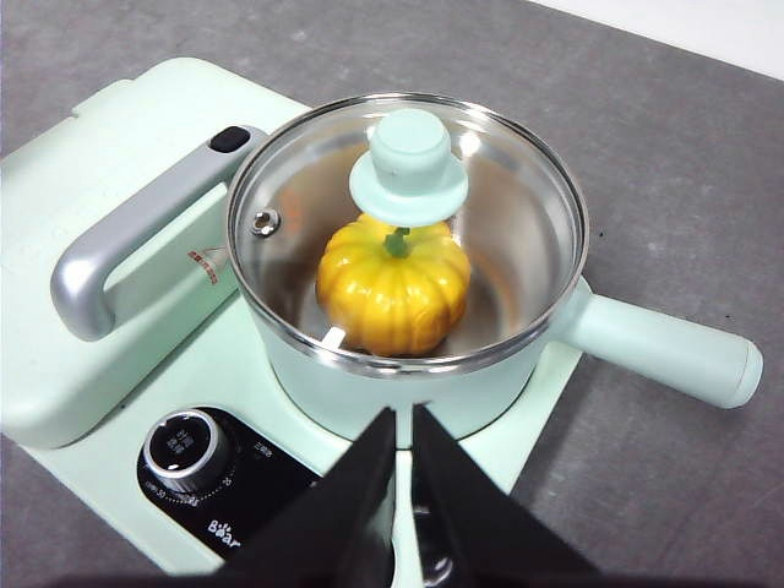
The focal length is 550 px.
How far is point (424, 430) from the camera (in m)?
0.11
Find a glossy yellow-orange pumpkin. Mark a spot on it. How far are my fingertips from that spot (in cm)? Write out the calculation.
Where the fingertips would meet: at (406, 424), depth ≈ 12.3 cm
Glossy yellow-orange pumpkin: at (390, 284), depth ≈ 26.8 cm
Ahead = object depth - fingertip depth = 26.8 - 12.3 = 14.5 cm
Right of the fingertips ≈ -0.7 cm
Down from the fingertips ≈ -3.3 cm
Total distance = sqrt(ahead^2 + right^2 + down^2) = sqrt(14.5^2 + (-0.7)^2 + (-3.3)^2) = 14.9 cm
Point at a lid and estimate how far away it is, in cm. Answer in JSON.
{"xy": [344, 219], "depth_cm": 30.3}
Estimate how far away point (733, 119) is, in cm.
51.0
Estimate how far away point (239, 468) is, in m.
0.26
